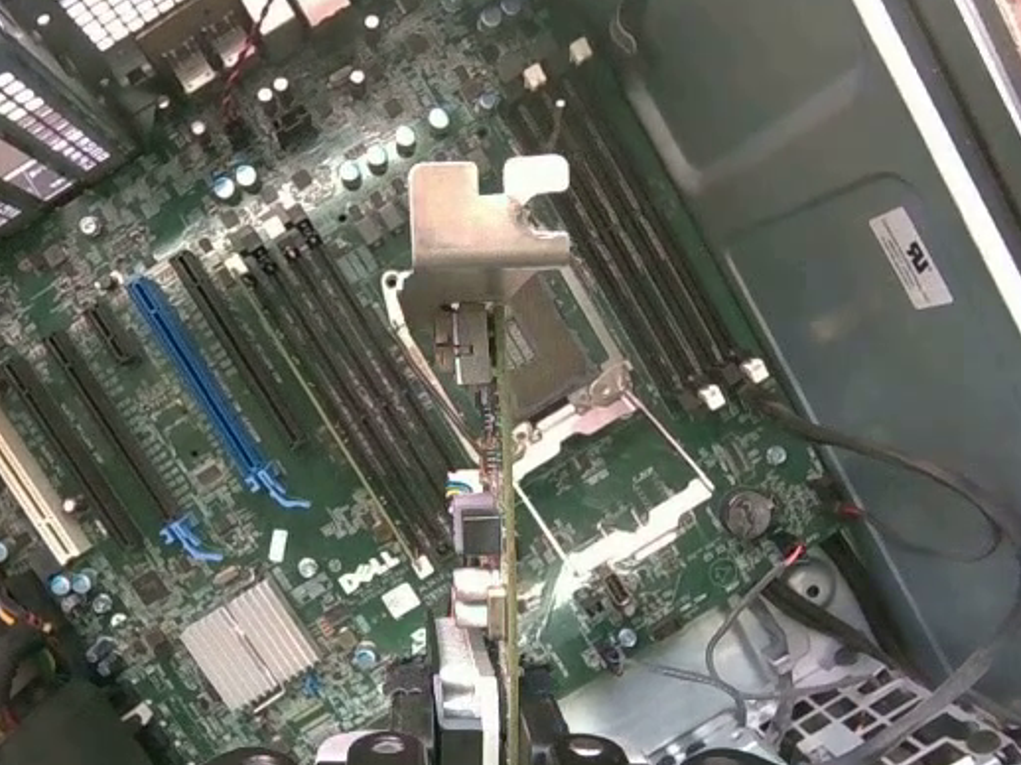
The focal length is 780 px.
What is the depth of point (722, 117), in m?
0.267
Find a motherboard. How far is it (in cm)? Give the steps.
Location: (198, 383)
Opposite edges: (55, 596), (678, 205)
Span in pixels = √((678 − 55)² + (596 − 205)²) = 736 px
Physical span ≈ 30.4 cm
Distance = focal length × physical span ÷ span in pixels = 780 × 30.4 ÷ 736 = 32.2 cm
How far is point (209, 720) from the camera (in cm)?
33.3
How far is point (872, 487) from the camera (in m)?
0.308
